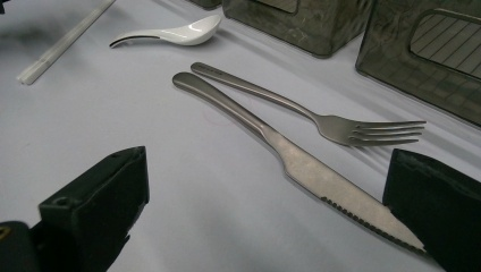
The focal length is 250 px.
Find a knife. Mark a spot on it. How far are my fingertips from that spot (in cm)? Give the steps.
Where the fingertips would meet: at (259, 150), depth ≈ 11.2 cm
Knife: at (328, 185), depth ≈ 14.7 cm
Forward = object depth − fingertip depth = 14.7 − 11.2 = 3.5 cm
Right of the fingertips ≈ 4.4 cm
Down from the fingertips ≈ 2.3 cm
Total distance = √(forward² + right² + down²) = √(3.5² + 4.4² + 2.3²) = 6.1 cm
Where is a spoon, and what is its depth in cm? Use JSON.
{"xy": [194, 33], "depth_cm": 25.8}
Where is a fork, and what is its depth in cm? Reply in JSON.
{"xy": [349, 133], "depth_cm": 16.7}
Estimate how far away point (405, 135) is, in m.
0.160
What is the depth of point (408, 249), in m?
0.120
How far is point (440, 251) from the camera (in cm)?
6.7
